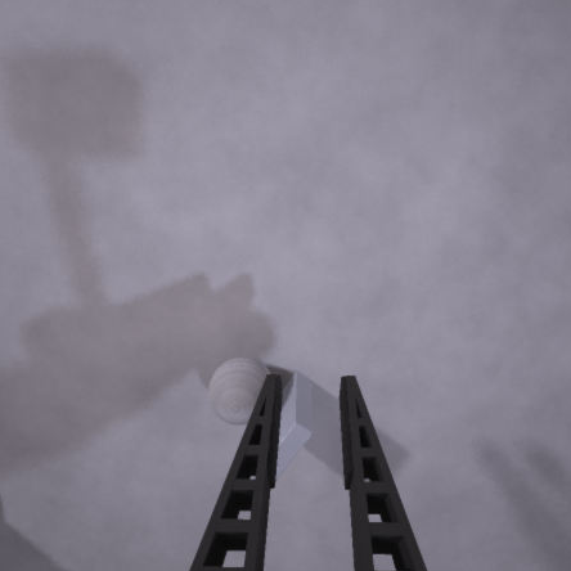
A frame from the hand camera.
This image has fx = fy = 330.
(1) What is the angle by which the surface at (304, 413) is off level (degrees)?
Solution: 90
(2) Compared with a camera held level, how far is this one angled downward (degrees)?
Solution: 76
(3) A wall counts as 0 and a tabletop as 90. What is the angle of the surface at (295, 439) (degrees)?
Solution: 89
